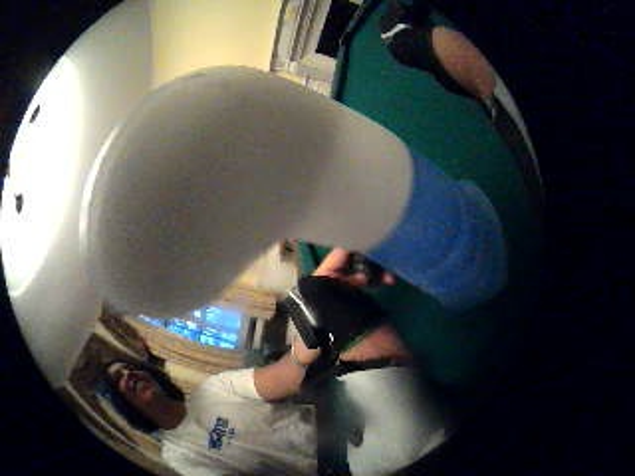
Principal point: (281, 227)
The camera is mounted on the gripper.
How far into the scene is the spot at (364, 110), counting from the camera? (Unit: cm) Use a full sentence.

The estimated depth of the spot at (364, 110) from the camera is 33 centimeters.

Give the 3D distance separating the spot at (364, 110) and the spot at (268, 258). (Unit: cm) Use a full sentence.

Between the spot at (364, 110) and the spot at (268, 258), the distance is 253 centimeters.

Is the spot at (274, 260) in excess of 110 centimeters from the lens?

Yes

I'd like the distance from the camera to the spot at (276, 250). (Unit: cm) Use a full sentence.

The distance between the lens and the spot at (276, 250) is 267 centimeters.

what is distance of the spot at (272, 266) to the camera
(Unit: cm) Use a full sentence.

The scene depth at the spot at (272, 266) is 263 centimeters.

